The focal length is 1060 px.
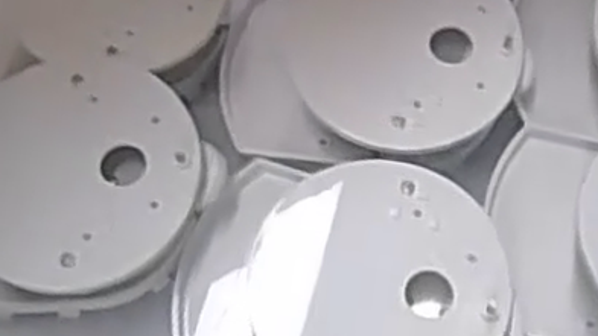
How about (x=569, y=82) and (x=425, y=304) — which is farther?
(x=569, y=82)

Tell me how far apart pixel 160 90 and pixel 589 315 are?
0.421 ft

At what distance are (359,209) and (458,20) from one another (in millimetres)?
63

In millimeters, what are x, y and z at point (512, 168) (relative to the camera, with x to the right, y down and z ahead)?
(60, 0, 298)

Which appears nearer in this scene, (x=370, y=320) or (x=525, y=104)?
(x=370, y=320)

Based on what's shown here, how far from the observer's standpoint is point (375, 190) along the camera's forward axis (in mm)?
275

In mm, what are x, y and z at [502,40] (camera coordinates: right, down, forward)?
(56, -35, 290)

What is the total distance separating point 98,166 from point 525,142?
11.9 centimetres

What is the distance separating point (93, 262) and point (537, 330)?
11.5 centimetres

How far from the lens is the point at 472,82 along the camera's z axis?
286 millimetres

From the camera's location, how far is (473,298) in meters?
0.262

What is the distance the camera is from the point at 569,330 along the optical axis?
0.914 ft

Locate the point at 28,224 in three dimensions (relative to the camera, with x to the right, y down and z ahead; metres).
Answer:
(-0.068, 0.014, 0.271)

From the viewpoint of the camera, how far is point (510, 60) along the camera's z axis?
288 millimetres

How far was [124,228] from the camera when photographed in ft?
0.890

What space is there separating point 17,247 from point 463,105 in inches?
4.75

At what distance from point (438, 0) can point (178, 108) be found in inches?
3.12

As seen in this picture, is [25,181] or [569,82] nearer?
[25,181]

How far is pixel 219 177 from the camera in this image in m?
0.287

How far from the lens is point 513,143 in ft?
0.985

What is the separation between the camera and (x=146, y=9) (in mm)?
298
